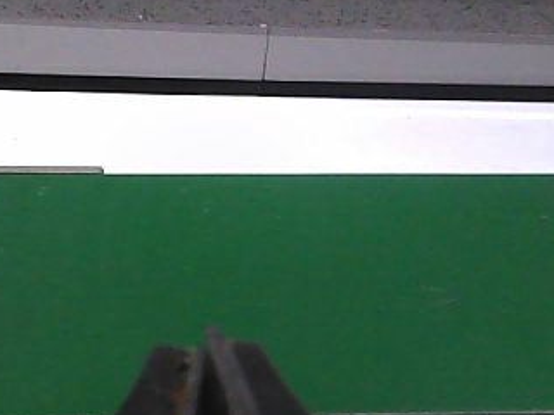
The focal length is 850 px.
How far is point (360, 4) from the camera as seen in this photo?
0.57 metres

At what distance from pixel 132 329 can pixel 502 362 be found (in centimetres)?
14.9

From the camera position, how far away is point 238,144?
1.851 ft

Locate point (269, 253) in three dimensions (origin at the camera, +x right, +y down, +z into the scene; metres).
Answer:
(-0.004, 0.021, 0.386)

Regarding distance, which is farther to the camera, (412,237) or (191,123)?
(191,123)

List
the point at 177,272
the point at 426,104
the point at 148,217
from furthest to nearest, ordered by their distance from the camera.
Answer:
the point at 426,104 → the point at 148,217 → the point at 177,272

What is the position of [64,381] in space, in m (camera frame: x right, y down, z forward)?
(-0.081, 0.066, 0.318)

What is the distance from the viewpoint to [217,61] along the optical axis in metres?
0.59

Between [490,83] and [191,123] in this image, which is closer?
[191,123]

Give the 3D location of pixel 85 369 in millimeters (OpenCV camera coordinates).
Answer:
(-74, 63, 324)

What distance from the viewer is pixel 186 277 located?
1.212 ft

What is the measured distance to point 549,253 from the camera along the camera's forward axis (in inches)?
15.98

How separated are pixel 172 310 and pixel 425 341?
0.343ft

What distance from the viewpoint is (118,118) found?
57.4 cm

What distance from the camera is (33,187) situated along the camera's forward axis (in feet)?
1.33

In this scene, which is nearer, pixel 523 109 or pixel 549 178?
pixel 549 178

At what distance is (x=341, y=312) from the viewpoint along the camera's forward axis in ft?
1.19

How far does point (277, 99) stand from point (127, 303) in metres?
0.29

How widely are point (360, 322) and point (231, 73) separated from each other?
11.47 inches

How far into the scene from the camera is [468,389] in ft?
1.11

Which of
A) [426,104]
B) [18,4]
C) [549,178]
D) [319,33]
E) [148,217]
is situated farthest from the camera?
[426,104]

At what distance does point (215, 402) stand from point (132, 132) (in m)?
0.47

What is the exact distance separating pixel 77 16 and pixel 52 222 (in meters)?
0.22
